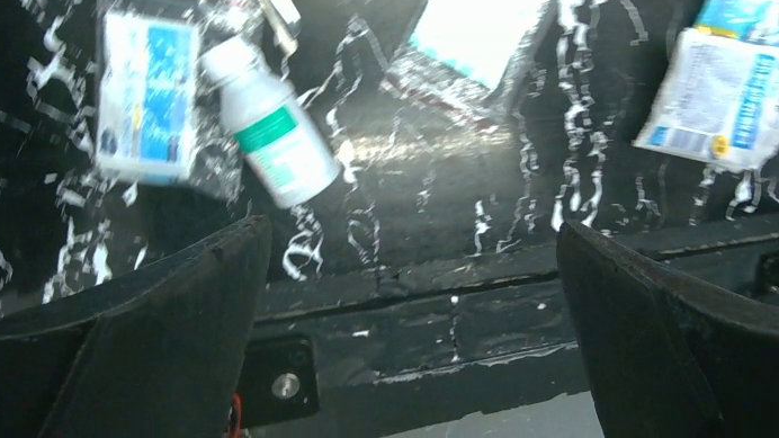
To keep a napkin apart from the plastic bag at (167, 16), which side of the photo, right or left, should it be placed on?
right
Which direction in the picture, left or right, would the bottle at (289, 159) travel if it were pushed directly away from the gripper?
left
